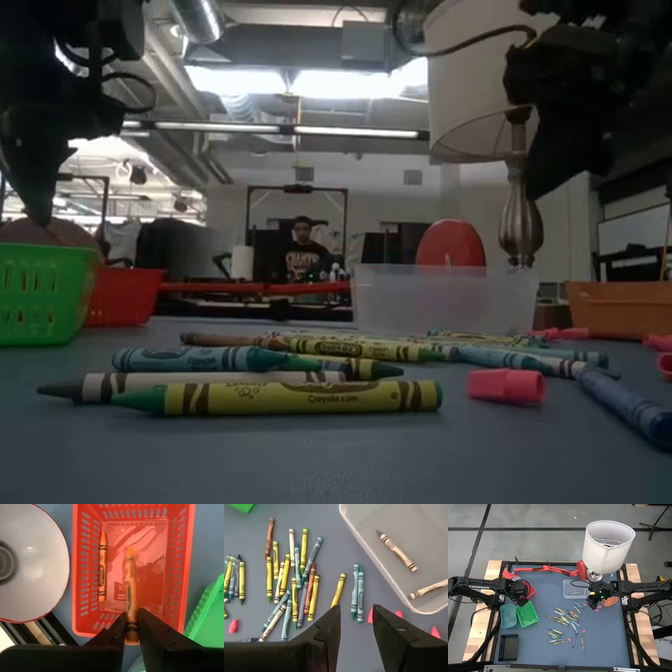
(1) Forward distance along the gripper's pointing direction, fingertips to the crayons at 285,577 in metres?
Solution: 0.172 metres
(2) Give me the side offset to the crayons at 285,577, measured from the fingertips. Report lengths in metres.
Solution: 0.117 metres to the left
